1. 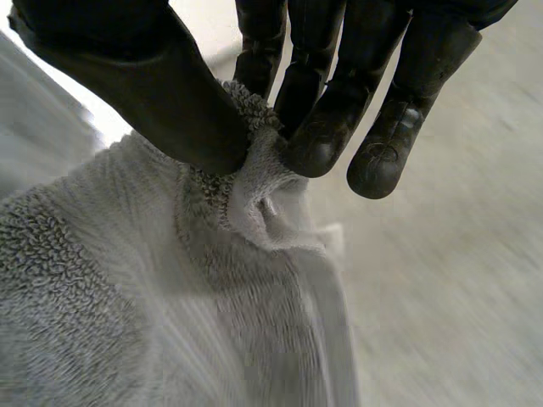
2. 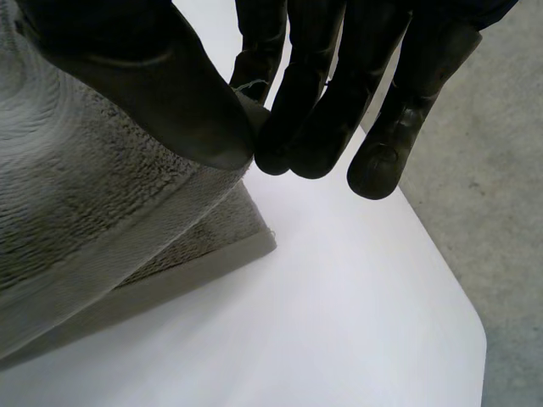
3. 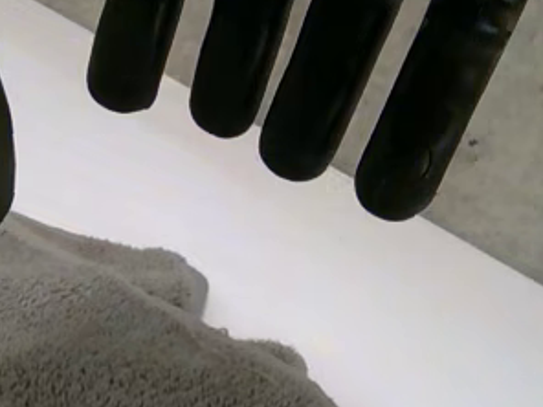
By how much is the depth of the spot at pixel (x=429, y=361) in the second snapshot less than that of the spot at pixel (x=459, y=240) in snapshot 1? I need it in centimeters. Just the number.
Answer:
10.6
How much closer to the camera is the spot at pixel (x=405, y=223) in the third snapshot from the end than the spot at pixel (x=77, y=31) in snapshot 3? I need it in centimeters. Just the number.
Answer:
17.9
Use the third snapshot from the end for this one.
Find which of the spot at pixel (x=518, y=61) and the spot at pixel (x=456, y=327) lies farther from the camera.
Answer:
spot at pixel (x=518, y=61)
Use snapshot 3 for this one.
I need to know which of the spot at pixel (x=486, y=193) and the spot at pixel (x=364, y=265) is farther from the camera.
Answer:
spot at pixel (x=486, y=193)
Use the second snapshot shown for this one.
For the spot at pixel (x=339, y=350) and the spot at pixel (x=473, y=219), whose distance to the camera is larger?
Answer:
spot at pixel (x=473, y=219)
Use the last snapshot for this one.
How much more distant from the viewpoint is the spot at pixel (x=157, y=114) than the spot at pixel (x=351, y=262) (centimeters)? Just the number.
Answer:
10.6
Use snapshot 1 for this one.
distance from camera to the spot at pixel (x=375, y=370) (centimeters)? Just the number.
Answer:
50.3
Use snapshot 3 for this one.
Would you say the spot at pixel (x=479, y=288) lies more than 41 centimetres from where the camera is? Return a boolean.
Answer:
True
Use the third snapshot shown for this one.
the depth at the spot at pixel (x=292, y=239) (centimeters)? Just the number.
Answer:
49.4
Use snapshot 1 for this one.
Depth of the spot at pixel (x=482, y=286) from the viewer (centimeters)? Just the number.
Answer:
48.1
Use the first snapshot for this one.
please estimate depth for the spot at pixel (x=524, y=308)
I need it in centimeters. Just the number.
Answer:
45.4
